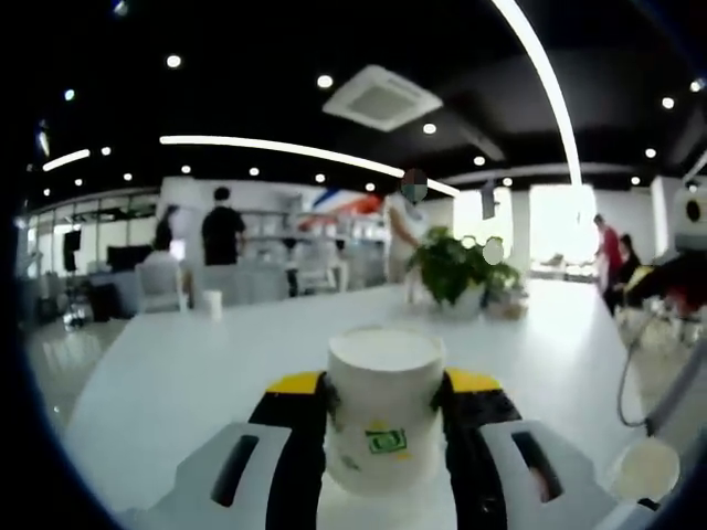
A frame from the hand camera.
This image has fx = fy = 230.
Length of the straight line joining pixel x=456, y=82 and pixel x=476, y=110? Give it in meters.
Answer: Estimated: 0.72 m.
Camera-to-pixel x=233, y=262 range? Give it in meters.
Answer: Looks like 1.99 m.
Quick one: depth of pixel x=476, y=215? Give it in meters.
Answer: Somewhere near 5.32 m.
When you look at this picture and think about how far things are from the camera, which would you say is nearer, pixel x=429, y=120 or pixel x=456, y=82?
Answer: The closer one is pixel x=456, y=82.
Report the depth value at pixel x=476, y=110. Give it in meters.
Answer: Looks like 2.49 m.
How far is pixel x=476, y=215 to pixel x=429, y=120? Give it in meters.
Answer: Straight line: 3.03 m.
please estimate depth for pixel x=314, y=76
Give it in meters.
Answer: About 1.84 m from the camera.
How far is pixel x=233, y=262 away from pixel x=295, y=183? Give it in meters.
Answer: Looks like 3.50 m.
